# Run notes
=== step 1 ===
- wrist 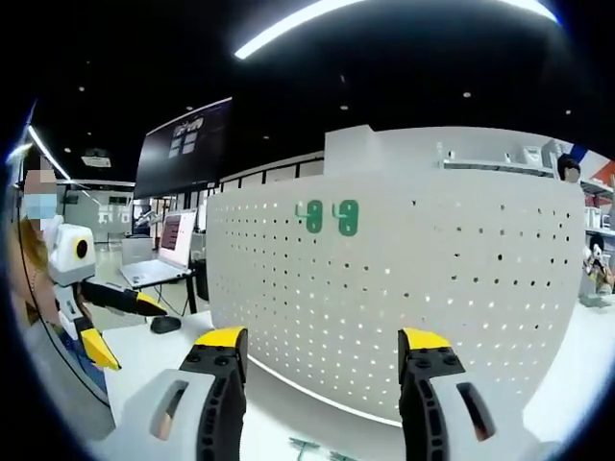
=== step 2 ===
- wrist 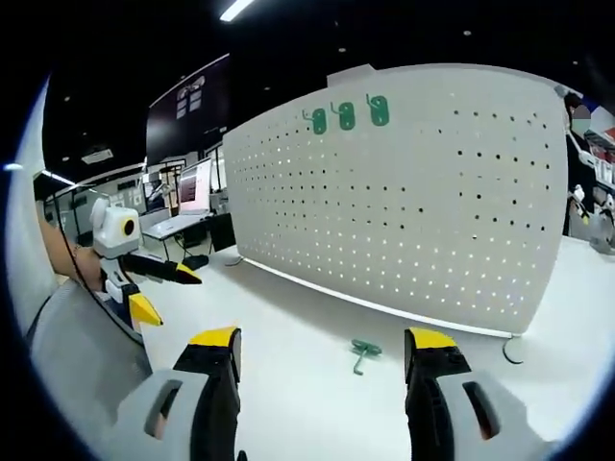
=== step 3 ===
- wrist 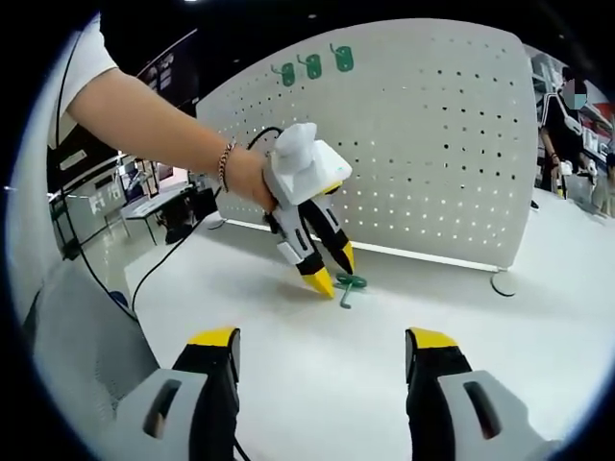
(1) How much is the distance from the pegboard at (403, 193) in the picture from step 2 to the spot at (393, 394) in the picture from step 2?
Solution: 25.4 centimetres
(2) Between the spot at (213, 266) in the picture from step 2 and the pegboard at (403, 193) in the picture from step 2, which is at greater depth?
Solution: the spot at (213, 266) in the picture from step 2
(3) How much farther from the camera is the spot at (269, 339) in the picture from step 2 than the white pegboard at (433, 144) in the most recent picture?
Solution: 6.5 centimetres
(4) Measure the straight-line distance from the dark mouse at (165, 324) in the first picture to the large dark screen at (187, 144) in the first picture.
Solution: 63.6 centimetres
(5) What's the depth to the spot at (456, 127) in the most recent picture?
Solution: 18.6 centimetres
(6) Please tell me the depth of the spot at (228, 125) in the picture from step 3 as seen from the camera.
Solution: 38.4 centimetres
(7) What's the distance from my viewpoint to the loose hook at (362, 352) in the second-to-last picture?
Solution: 24.1 centimetres
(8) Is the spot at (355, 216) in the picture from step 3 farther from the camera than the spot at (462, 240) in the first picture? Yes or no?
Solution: yes
